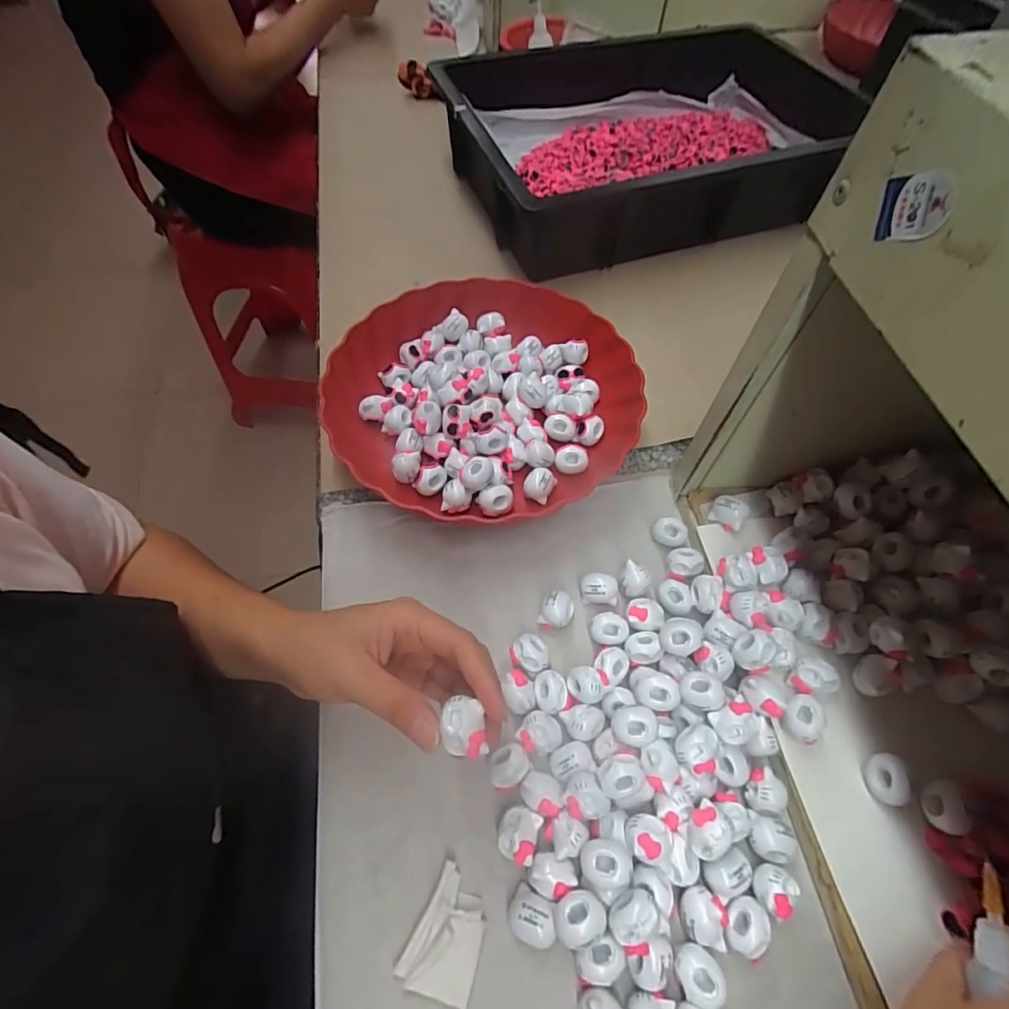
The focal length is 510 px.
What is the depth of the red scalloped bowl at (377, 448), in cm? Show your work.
Edges: (319, 400), (646, 400)
True size ≈ 26.9 cm
Size in pixels = 646 - 319 = 327 px
Depth = focal length * true size / size in pixels = 510 * 26.9 / 327 = 42.0 cm
